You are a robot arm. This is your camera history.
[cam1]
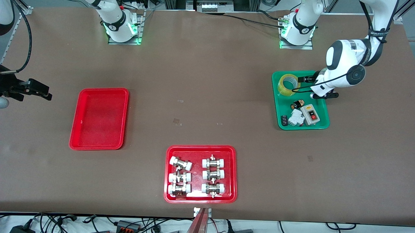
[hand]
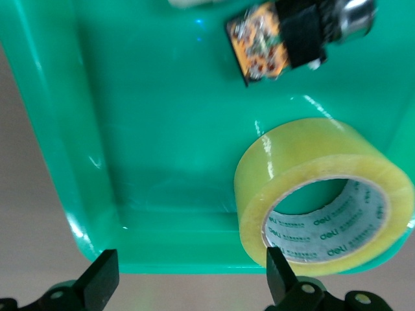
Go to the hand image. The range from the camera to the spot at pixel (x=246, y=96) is 16.4 centimeters.
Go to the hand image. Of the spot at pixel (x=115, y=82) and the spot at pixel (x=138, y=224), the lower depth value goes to the spot at pixel (x=115, y=82).
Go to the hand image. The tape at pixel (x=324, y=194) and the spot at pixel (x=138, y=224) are 16.4 centimeters apart.
